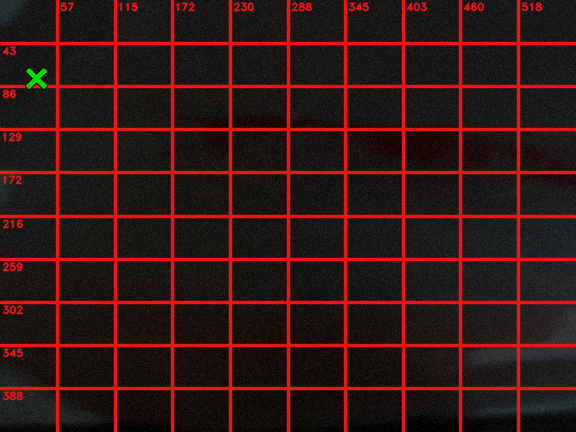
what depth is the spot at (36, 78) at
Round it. 0.28 m
